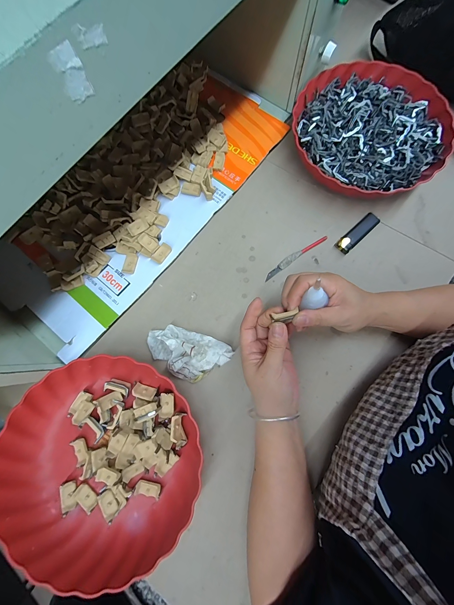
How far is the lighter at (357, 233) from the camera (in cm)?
38.8
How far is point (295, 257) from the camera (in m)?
0.382
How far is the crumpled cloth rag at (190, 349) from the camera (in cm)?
34.7
